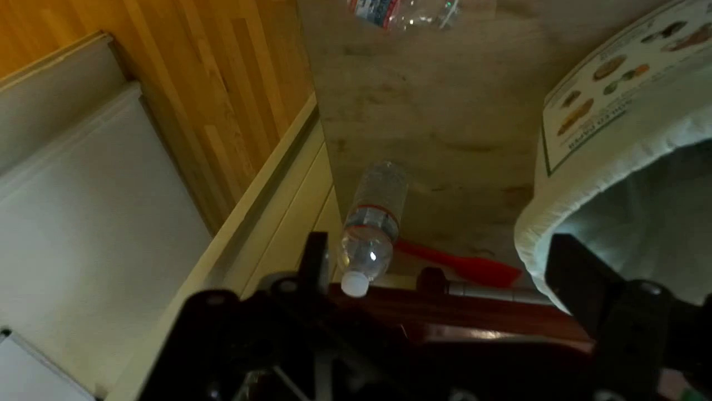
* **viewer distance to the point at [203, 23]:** 5 ft
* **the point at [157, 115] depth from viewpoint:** 6 ft
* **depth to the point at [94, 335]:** 5 ft
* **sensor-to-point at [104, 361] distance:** 5 ft
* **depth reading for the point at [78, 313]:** 5 ft
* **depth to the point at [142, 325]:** 6 ft
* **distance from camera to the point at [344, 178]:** 2 ft
